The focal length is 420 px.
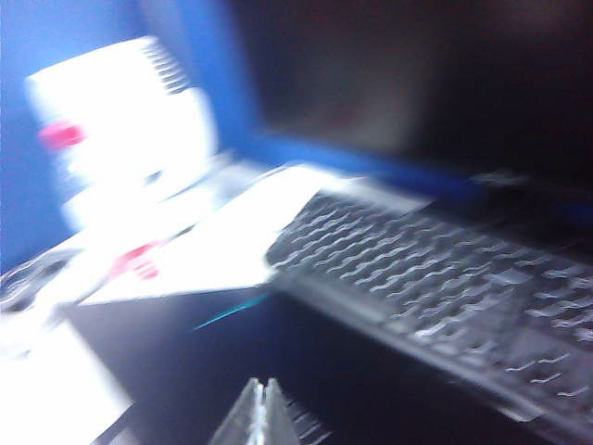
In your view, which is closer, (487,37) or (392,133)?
(487,37)

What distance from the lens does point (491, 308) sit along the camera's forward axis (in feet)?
1.24

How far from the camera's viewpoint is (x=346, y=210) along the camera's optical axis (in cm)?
51.6

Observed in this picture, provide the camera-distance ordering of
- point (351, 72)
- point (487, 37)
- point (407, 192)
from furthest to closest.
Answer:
point (407, 192) > point (351, 72) > point (487, 37)

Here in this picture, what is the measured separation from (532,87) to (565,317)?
0.624 feet

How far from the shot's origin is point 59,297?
543 mm

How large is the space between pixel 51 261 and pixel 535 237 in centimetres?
62.9

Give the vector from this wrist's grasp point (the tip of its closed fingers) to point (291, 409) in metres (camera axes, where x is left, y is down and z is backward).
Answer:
(0.000, 0.119, -0.256)

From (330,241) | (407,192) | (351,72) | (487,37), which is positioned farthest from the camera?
(407,192)

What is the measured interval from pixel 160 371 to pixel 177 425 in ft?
0.21

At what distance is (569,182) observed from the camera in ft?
1.06

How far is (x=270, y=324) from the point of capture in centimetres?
43.1

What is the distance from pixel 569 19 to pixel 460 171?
150 mm

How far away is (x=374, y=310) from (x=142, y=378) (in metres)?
0.24

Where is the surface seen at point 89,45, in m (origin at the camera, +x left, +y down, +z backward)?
(0.306, -0.252, -0.609)

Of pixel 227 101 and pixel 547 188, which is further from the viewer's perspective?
pixel 227 101

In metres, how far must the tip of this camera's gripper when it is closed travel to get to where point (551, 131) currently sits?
0.31

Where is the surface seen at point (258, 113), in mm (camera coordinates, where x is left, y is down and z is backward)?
(57, -140, -550)

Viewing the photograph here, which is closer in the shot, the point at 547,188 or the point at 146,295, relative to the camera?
the point at 547,188

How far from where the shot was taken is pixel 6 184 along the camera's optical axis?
592mm

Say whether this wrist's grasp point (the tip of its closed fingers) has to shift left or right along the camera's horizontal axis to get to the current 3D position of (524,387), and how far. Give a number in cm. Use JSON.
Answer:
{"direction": "right", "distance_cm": 18.2}

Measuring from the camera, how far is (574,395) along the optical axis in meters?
0.32

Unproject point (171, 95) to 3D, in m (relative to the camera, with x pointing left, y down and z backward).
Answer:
(0.189, -0.182, -0.616)

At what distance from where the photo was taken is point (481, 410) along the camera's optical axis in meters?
0.32

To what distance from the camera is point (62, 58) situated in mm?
589

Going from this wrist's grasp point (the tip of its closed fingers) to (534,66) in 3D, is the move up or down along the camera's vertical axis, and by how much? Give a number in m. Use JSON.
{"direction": "up", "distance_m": 0.144}
